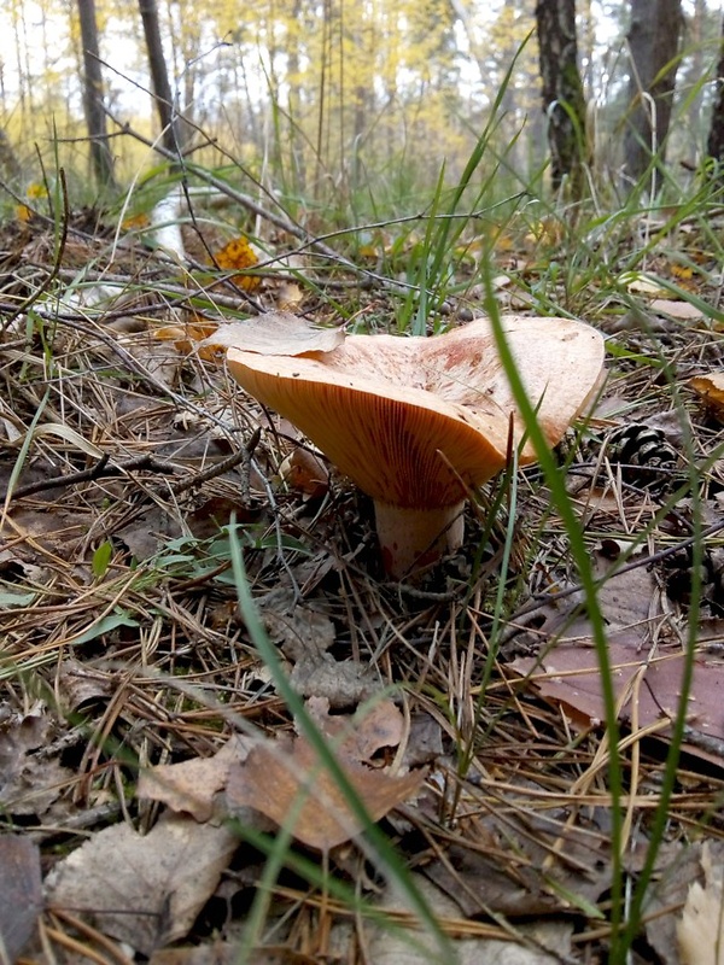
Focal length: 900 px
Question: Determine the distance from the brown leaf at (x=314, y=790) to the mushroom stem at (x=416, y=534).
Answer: 0.093 m

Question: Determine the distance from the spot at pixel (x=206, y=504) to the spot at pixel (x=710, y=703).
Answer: 0.155 m

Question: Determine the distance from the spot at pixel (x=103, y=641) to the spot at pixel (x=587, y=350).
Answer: 0.150 m

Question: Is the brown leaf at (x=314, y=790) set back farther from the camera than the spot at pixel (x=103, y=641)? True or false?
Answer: False

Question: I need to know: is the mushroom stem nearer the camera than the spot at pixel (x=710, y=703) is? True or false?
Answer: False

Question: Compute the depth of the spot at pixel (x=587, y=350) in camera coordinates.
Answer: 0.243 m

